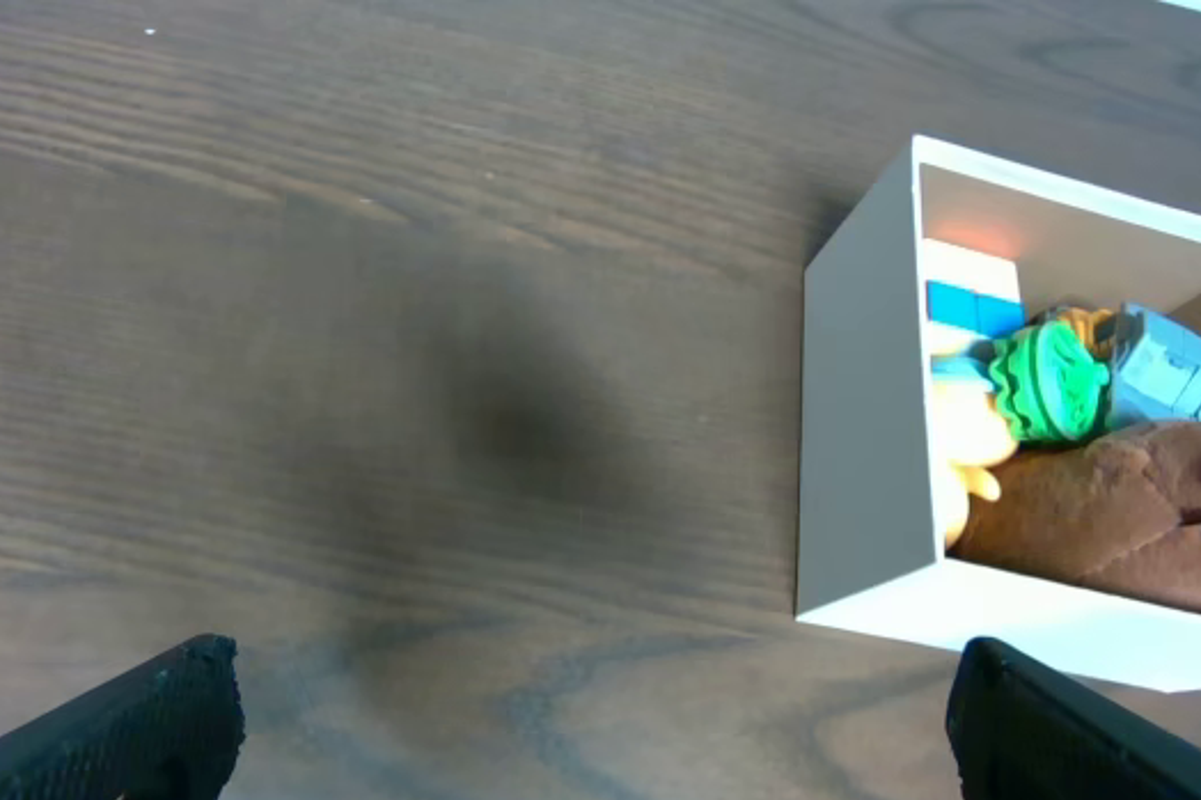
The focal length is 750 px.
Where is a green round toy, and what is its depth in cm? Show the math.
Location: (1050, 379)
Edges: (1049, 324), (1049, 441)
Size in the image = 441 - 324 = 117 px
Physical size ≈ 4.9 cm
Distance from the camera = focal length * physical size / size in the image = 750 * 4.9 / 117 = 31.4 cm
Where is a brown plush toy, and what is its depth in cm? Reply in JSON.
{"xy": [1154, 516], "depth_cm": 25.9}
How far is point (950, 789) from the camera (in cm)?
30.3
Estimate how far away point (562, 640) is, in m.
0.30
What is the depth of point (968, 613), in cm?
27.3
